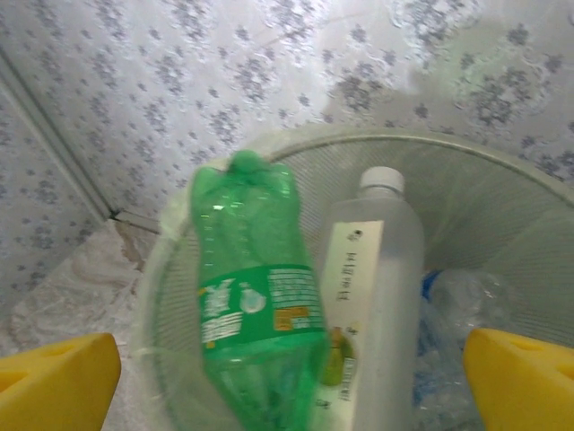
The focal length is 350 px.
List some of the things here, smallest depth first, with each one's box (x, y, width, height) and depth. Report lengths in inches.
green plastic bottle: [191, 151, 138, 280]; 5.6 in
white plastic bottle: [312, 167, 111, 264]; 7.8 in
clear plastic bottle: [422, 268, 95, 82]; 10.3 in
mesh trash bin: [132, 127, 442, 304]; 10.3 in

